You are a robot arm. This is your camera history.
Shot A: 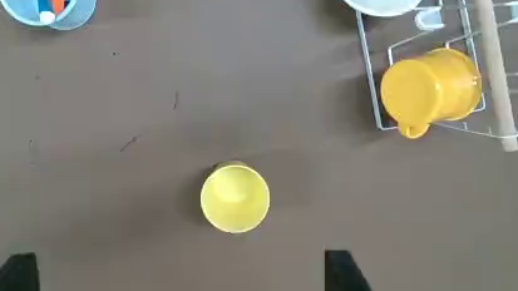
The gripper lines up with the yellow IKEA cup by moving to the right.
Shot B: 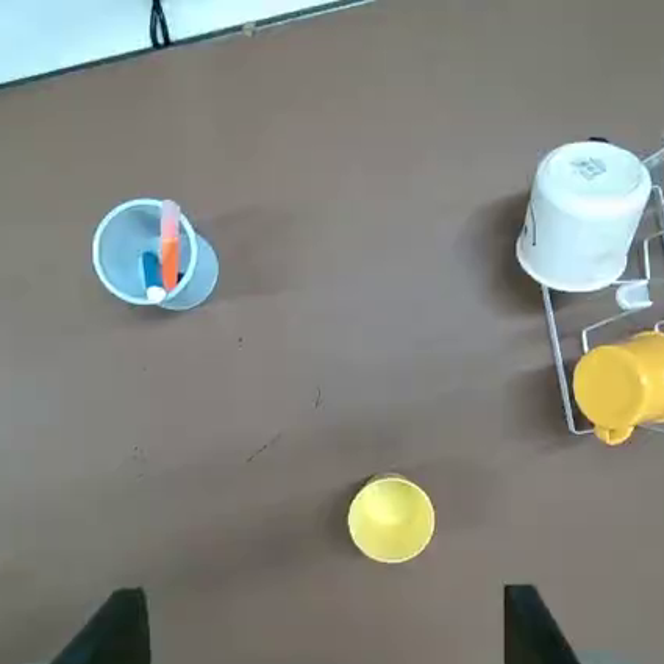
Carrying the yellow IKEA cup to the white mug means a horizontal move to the right in the frame.
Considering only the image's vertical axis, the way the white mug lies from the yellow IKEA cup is up.
